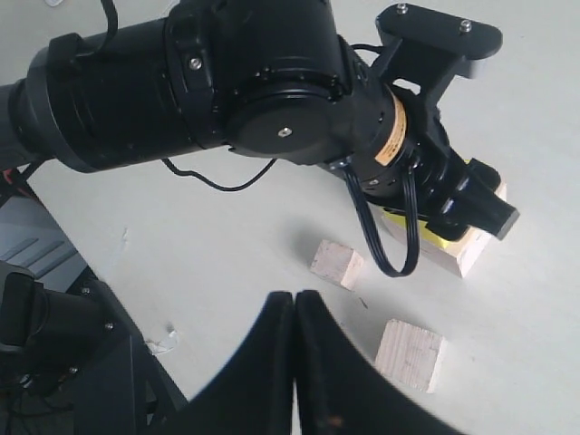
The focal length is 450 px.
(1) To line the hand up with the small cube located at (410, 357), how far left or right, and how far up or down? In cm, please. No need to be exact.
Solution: right: 11, then down: 20
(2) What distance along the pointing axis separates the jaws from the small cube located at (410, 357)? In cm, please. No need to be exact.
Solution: 22
